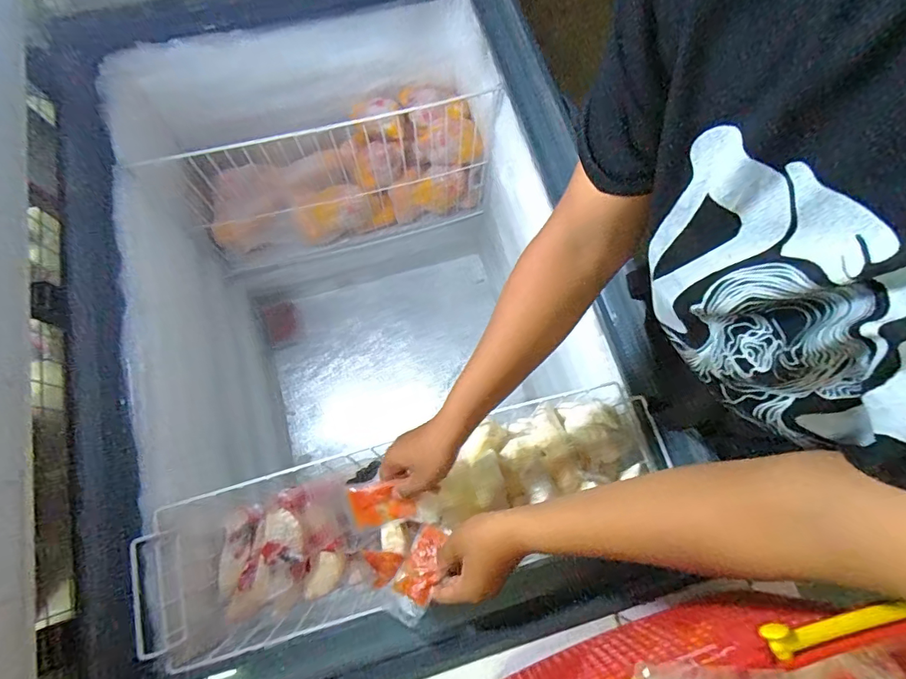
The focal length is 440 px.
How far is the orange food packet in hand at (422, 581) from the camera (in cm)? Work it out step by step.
Edges: (436, 526), (401, 622)
Actual span ≈ 12.3 cm
Span in pixels = √((436 - 401)² + (622 - 526)²) = 102 px
Depth = focal length × actual span / span in pixels = 440 × 12.3 / 102 = 53.1 cm
